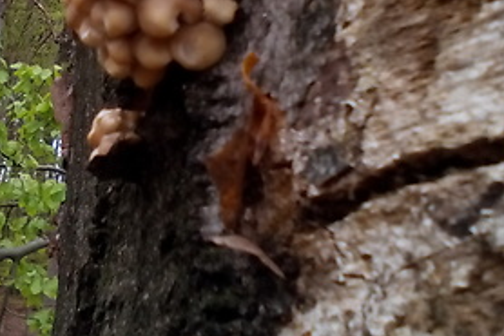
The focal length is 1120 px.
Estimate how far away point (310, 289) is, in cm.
51.4
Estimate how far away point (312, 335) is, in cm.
50.7
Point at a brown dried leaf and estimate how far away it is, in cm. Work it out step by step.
Position in the image: (243, 149)
Edge pixels: (223, 224), (256, 55)
Span in pixels = sqrt((256 - 223)^2 + (224 - 55)^2) = 172 px
Actual span: about 8.5 cm
Distance from the camera = focal length * actual span / span in pixels = 1120 * 8.5 / 172 = 55.3 cm
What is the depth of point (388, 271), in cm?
48.3
